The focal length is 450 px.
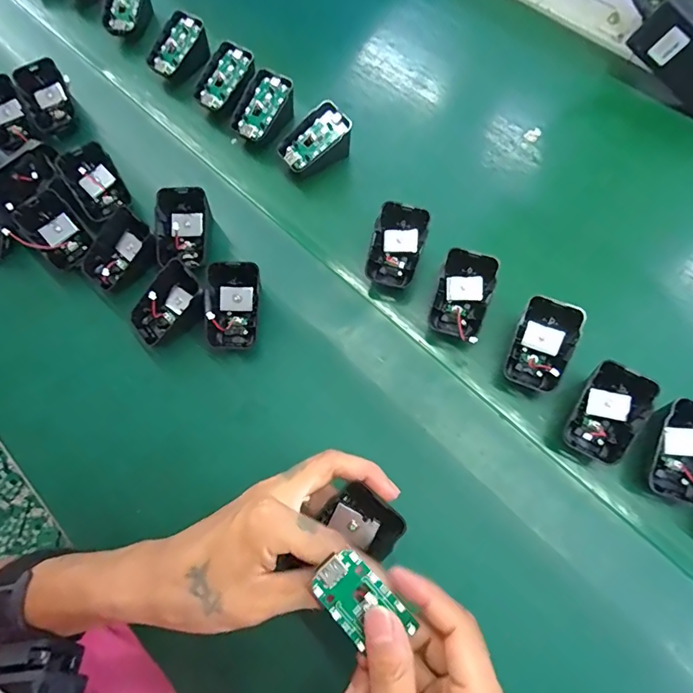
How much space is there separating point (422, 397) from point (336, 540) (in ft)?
0.466

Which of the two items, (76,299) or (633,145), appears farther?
(633,145)

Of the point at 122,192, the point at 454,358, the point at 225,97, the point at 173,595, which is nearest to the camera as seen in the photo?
the point at 173,595

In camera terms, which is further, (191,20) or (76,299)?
(191,20)

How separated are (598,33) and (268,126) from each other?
14.90 inches

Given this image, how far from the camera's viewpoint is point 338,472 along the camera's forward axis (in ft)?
0.889

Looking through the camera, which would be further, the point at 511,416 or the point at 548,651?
the point at 511,416

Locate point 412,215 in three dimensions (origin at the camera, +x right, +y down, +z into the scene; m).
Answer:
(0.056, -0.112, 0.380)

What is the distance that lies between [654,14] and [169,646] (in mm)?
661

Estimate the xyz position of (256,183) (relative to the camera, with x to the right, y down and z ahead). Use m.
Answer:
(-0.091, -0.165, 0.453)

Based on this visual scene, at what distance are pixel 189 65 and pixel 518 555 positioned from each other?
22.47 inches

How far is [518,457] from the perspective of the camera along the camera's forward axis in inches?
13.08

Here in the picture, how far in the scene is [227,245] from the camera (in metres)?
0.423

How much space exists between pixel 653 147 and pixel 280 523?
0.531 metres

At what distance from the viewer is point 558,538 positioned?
1.027ft

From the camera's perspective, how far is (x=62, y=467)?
15.41 inches

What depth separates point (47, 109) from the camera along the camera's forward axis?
18.00 inches

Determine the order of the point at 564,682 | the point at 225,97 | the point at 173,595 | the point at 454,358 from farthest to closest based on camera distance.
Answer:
the point at 225,97 → the point at 454,358 → the point at 564,682 → the point at 173,595

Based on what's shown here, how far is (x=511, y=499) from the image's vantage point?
0.323 metres

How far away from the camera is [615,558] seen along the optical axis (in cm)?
30.7

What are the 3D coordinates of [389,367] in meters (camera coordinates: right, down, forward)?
(0.035, 0.017, 0.359)

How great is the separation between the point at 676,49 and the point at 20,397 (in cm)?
66.6

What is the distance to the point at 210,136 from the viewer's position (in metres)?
0.469
